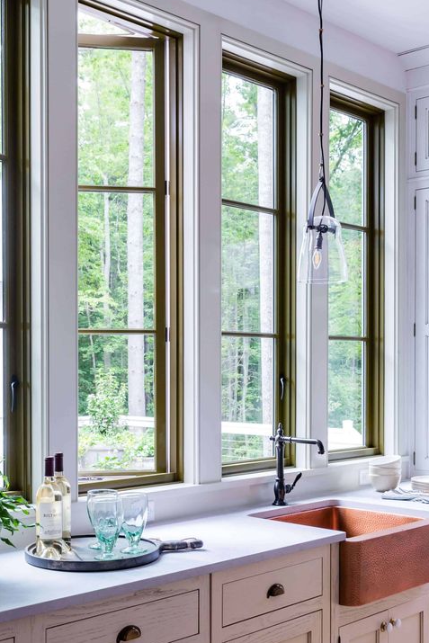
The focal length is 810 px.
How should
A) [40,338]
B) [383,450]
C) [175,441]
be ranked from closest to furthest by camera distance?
[40,338], [175,441], [383,450]

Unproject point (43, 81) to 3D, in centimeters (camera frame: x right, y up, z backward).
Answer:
(-52, 72, -252)

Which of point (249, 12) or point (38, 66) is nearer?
point (38, 66)

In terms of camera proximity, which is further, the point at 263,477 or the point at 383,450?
the point at 383,450

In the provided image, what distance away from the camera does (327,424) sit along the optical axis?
3550 millimetres

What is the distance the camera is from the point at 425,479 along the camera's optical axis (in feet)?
11.1

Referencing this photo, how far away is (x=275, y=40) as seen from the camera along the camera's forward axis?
3334 millimetres

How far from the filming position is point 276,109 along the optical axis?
11.6 ft

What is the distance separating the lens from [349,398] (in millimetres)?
3819

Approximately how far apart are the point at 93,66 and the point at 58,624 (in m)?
1.89

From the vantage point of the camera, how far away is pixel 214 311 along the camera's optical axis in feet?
9.92

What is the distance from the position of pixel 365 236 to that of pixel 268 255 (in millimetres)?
746

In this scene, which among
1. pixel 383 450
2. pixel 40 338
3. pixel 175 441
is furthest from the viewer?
pixel 383 450

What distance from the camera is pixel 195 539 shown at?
237cm

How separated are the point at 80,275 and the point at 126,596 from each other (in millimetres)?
1191

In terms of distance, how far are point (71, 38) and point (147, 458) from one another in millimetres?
1420

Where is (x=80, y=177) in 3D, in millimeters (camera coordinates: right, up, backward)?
(-454, 485, -2794)

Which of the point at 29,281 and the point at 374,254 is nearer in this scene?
the point at 29,281

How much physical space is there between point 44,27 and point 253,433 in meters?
1.70

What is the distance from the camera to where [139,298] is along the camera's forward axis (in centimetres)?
292

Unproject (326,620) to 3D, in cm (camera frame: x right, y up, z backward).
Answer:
(35, -95, -251)

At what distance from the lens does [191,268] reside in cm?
298

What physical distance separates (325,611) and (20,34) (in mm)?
2034
